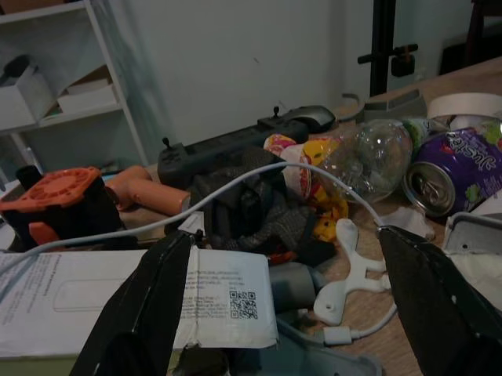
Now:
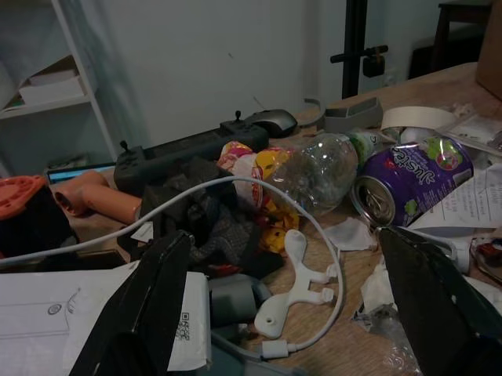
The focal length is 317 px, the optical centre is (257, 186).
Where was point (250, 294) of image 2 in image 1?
[309, 280]
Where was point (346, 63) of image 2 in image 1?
[373, 63]
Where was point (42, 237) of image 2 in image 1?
[97, 226]
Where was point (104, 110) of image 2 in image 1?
[135, 116]
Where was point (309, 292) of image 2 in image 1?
[366, 280]
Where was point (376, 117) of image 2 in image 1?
[417, 110]
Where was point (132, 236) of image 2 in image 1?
[179, 228]
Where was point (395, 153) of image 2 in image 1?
[451, 139]
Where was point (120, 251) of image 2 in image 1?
hidden
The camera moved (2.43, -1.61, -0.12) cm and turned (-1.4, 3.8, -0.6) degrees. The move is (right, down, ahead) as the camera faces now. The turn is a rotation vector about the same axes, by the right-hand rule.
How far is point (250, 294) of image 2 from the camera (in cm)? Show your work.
In image 1: (309, 280)
Lens distortion: small
Corrected for the turn = (309, 280) rotated by (1.4, -3.8, 0.6) degrees = (286, 271)
Disparity in x = 286 - 250 = 36 px
Pixels from centre = 286 - 257 = 29 px
Depth = (focal length * move right - pixels from centre * move ahead) / disparity = (317 * 2.43 - 29 * (-0.12)) / 36 = (770.31 - (-3.48)) / 36 = 773.79 / 36 = 21.5 cm
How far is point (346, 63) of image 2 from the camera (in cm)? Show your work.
In image 1: (373, 63)
Lens distortion: small
Corrected for the turn = (373, 63) rotated by (1.4, -3.8, 0.6) degrees = (352, 58)
Disparity in x = 352 - 346 = 6 px, too small to triangulate
Estimated depth ~ 117.7 cm
